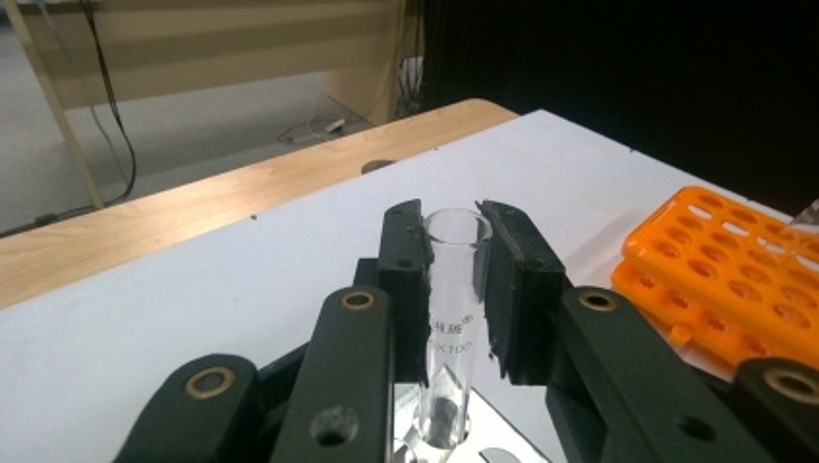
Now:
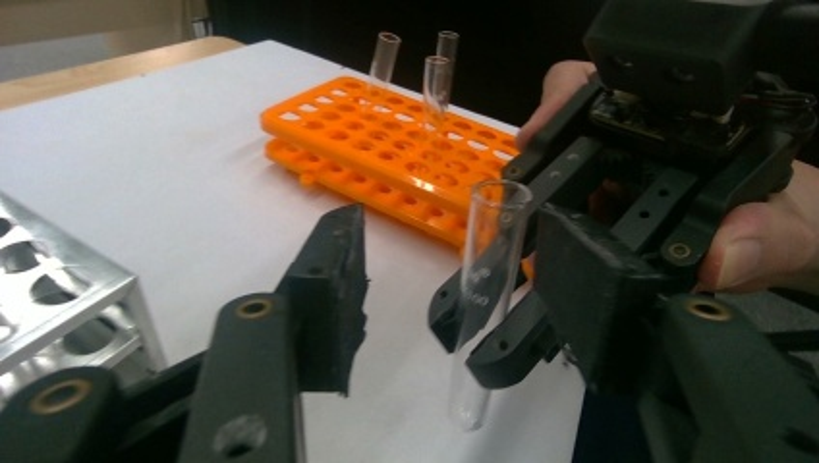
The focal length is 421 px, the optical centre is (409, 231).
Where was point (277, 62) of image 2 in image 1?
[559, 138]
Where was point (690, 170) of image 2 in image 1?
out of view
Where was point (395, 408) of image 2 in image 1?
out of view
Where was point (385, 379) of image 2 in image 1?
out of view
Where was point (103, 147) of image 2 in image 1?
hidden
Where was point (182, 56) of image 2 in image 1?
[454, 121]
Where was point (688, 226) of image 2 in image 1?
out of view
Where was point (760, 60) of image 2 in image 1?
out of view
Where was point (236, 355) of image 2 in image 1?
on the gripper
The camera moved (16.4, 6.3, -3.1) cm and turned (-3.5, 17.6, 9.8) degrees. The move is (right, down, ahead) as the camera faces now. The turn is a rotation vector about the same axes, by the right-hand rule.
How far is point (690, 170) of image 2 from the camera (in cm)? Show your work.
Same point in image 1: out of view, so can't triangulate
Estimated depth ~ 13.8 cm
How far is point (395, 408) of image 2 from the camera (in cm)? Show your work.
Same point in image 1: out of view, so can't triangulate
Estimated depth ~ 21.2 cm
